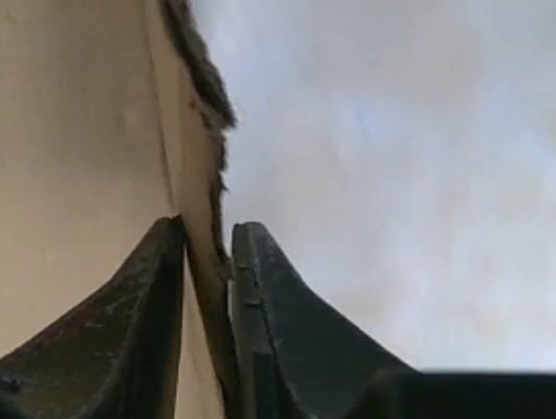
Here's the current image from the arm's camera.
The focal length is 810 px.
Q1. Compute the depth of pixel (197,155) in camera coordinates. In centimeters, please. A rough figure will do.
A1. Close to 16 centimeters.

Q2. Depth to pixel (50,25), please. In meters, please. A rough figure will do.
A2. Depth: 0.14 meters.

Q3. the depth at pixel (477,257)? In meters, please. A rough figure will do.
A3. 0.22 meters or so.

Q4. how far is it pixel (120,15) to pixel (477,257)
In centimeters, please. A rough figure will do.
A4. Roughly 12 centimeters.

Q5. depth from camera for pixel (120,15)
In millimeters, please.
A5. Roughly 144 millimeters.

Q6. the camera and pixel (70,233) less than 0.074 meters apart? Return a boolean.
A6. False

